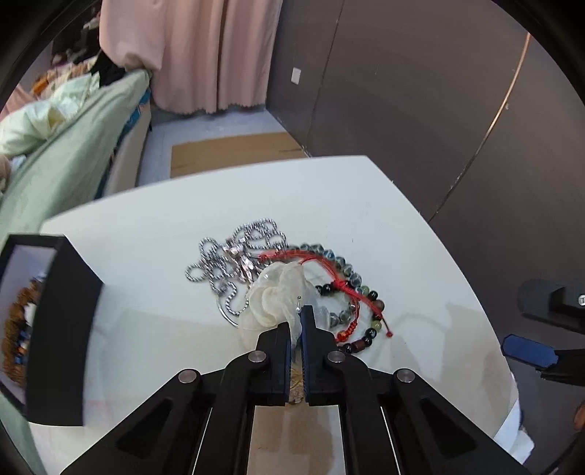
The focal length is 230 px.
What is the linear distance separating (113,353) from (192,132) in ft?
4.469

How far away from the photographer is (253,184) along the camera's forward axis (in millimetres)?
211

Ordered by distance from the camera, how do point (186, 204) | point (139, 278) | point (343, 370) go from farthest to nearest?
point (186, 204) → point (139, 278) → point (343, 370)

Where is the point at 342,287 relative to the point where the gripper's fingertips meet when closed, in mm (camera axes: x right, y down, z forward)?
(34, -11, 22)

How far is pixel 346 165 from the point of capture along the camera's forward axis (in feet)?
0.836

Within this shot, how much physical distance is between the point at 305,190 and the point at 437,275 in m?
0.151

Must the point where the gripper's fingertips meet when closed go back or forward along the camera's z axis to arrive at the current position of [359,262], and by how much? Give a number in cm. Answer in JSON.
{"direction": "forward", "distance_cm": 4.6}

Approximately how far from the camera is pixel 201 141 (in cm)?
104.2

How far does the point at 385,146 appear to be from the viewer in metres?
0.620

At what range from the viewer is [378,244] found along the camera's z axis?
0.623 ft

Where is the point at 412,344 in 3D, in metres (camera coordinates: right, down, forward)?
(0.087, 0.067, 0.140)

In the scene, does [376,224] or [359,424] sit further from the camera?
[376,224]

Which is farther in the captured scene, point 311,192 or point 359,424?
point 311,192

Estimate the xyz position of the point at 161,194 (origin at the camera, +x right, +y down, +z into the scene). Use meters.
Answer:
(-0.129, -0.058, 0.186)

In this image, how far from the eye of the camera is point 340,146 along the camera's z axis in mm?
828

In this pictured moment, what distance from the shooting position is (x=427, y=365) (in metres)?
0.131

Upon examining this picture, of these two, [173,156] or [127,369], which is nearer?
[127,369]

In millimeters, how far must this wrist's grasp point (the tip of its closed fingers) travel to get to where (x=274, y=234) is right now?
72

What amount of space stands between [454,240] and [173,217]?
0.612 m

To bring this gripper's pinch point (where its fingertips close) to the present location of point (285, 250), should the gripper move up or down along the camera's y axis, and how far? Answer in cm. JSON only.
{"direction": "up", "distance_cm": 3.7}

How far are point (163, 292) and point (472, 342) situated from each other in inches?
10.04

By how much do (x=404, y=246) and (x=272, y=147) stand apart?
1058 mm

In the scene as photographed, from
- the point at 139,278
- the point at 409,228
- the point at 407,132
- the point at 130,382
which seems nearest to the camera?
the point at 130,382

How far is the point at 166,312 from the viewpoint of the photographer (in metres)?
0.129

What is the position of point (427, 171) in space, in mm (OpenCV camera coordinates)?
(365, -227, 507)

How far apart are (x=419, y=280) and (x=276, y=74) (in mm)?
1520

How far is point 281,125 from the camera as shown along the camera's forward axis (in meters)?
1.255
